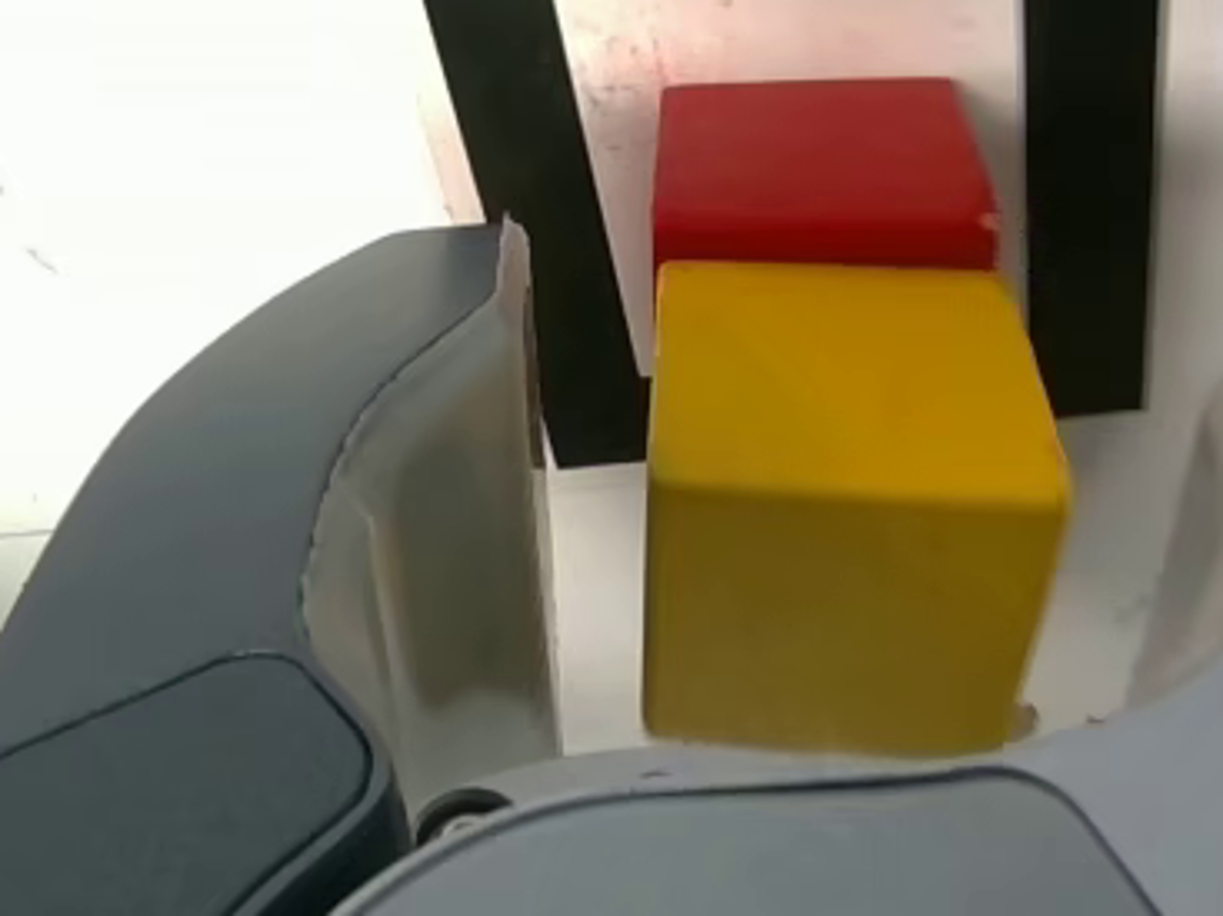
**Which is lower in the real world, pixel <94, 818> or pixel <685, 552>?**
Pixel <685, 552>

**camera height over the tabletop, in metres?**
0.174 metres

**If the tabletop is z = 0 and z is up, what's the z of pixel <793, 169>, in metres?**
0.028 metres

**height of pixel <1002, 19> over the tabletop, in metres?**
0.000 metres

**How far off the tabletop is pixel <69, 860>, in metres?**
0.140 metres

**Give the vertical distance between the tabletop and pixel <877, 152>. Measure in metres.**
0.023 metres

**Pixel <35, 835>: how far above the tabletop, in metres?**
0.139 metres

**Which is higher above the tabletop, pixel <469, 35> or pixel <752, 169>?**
Pixel <752, 169>

